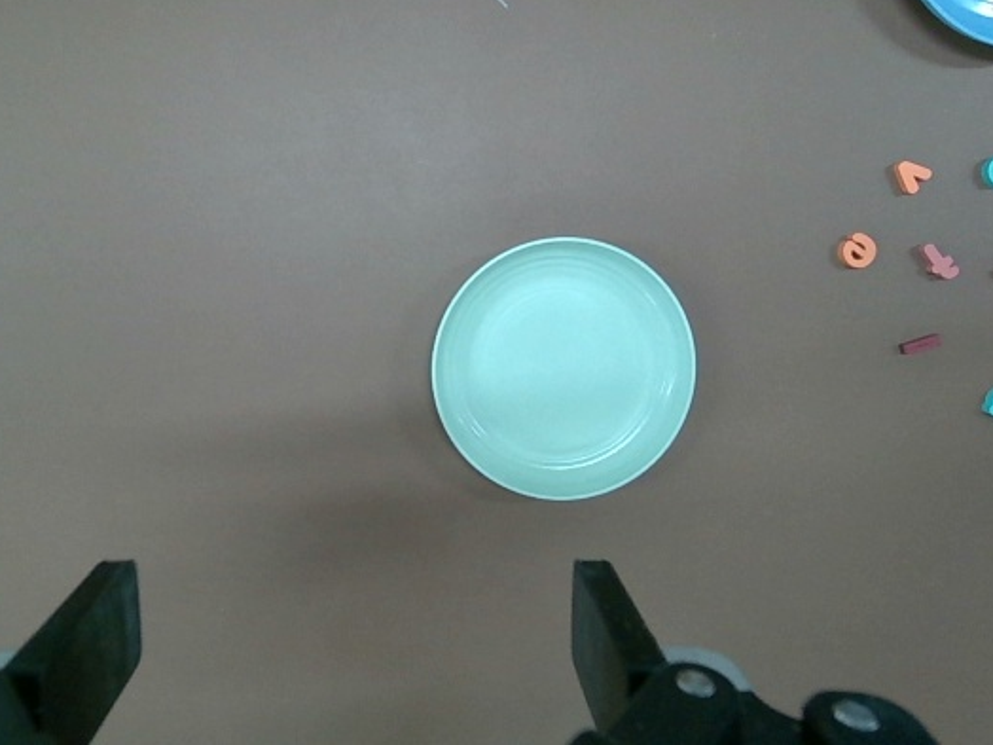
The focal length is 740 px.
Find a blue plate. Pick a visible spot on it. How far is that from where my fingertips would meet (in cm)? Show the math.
Where the fingertips would meet: at (357, 576), depth: about 16.4 cm
Blue plate: at (563, 357), depth: about 56.5 cm
Forward = object depth - fingertip depth = 56.5 - 16.4 = 40.1 cm
Right of the fingertips: about 13.3 cm
Down from the fingertips: about -1.7 cm
Straight-line distance = sqrt(forward^2 + right^2 + down^2) = sqrt(40.1^2 + 13.3^2 + (-1.7)^2) = 42.3 cm
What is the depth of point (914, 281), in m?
0.565
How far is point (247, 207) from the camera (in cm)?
56.3
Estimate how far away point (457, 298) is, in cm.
54.2
